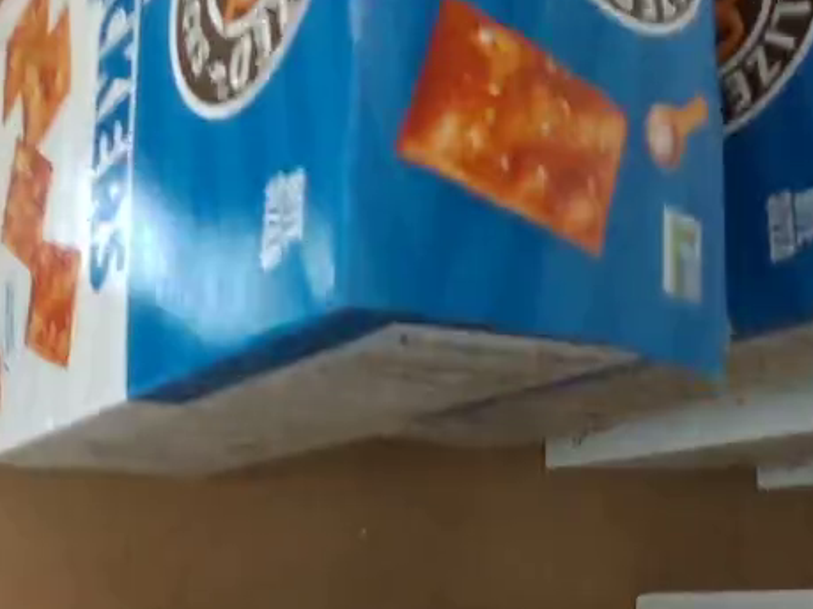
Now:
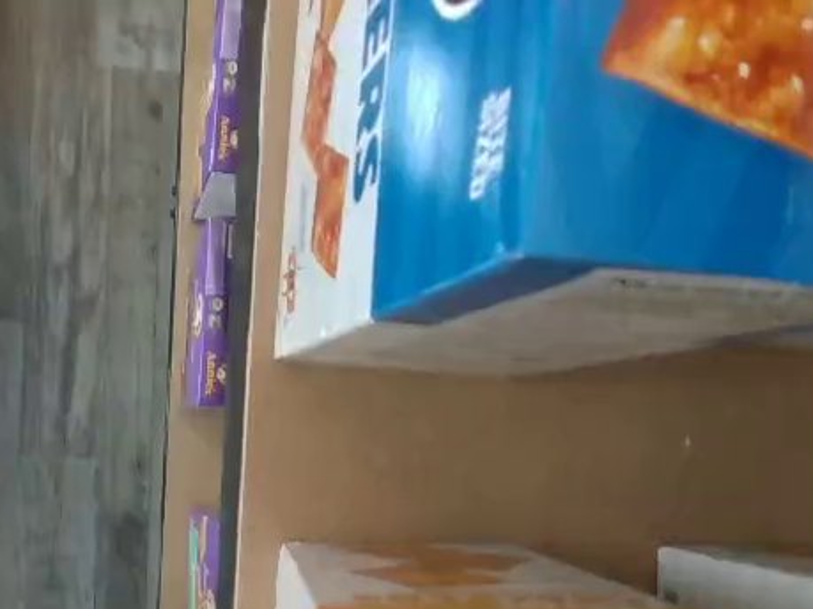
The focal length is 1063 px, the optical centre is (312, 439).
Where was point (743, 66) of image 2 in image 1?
[503, 159]
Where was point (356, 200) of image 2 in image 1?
[96, 288]
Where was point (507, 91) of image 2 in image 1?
[299, 172]
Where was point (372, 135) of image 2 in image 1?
[115, 226]
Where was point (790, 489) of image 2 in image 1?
[450, 572]
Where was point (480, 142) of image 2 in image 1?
[269, 218]
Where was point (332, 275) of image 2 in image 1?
[61, 364]
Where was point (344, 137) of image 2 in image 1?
[72, 231]
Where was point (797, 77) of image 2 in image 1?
[543, 170]
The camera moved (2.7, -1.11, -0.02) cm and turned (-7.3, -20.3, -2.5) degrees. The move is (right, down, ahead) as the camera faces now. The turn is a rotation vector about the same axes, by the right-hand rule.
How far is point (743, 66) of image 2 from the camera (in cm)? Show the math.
Same point in image 1: (503, 159)
Lens distortion: small
Without the rotation = (503, 159) rotated by (7.3, 20.3, 2.5) degrees = (978, -28)
Parallax in x = 978 - 743 = 235 px
Pixels from centre = 978 - 312 = 666 px
Depth = (focal length * move right - pixels from centre * move ahead) / parallax = (1063 * 2.7 - 666 * (-0.02)) / 235 = (2870.1 - (-13.32)) / 235 = 2883.42 / 235 = 12.3 cm
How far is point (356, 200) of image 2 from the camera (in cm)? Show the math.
Same point in image 1: (96, 288)
Lens distortion: small
Without the rotation = (96, 288) rotated by (7.3, 20.3, 2.5) degrees = (487, 146)
Parallax in x = 487 - 356 = 131 px
Pixels from centre = 487 - 312 = 175 px
Depth = (focal length * move right - pixels from centre * move ahead) / parallax = (1063 * 2.7 - 175 * (-0.02)) / 131 = (2870.1 - (-3.5)) / 131 = 2873.6 / 131 = 21.9 cm
